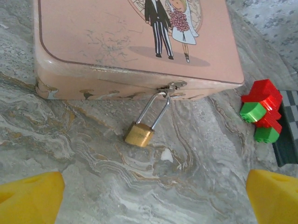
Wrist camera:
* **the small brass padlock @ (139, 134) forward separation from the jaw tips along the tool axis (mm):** 111
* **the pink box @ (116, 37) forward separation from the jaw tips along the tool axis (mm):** 86
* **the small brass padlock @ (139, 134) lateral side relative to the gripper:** left
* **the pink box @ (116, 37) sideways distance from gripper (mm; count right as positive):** -30
